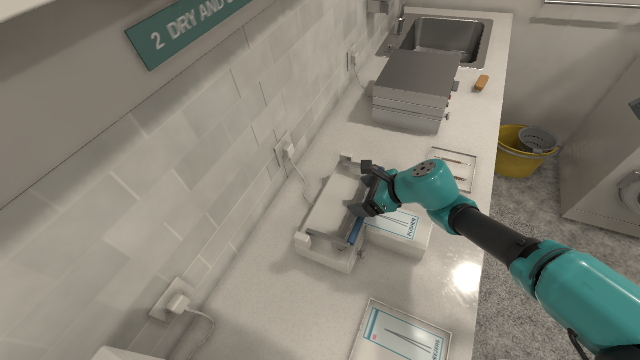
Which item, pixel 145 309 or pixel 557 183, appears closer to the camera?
pixel 145 309

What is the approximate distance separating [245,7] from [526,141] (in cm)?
206.5

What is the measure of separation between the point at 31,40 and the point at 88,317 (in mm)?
402

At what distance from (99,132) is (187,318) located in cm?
49.3

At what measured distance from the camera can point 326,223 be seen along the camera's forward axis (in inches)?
29.66

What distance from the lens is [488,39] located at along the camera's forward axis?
1401 mm

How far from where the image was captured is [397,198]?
0.610 meters

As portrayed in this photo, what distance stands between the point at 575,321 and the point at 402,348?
15.08 inches

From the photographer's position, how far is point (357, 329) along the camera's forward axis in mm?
649

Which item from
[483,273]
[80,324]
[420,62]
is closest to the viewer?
[80,324]

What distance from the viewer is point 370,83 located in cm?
126.7

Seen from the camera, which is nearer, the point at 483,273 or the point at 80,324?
the point at 80,324

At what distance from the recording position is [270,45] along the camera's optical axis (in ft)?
2.200

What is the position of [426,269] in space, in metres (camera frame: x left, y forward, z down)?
(-0.276, 0.720, 0.232)

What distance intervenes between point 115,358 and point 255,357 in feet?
1.151

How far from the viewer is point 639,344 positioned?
268 millimetres

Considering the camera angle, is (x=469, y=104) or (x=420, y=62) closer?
(x=420, y=62)

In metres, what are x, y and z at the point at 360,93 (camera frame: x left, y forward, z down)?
(-0.179, 1.227, -0.382)

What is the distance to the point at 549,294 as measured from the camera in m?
0.333

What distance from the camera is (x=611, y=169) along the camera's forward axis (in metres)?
1.391

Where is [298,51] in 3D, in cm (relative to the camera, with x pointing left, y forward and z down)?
(6.1, 79.3, -36.7)

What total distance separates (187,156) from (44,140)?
215mm

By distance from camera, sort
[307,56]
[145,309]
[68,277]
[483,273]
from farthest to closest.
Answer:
[483,273] > [307,56] > [145,309] > [68,277]
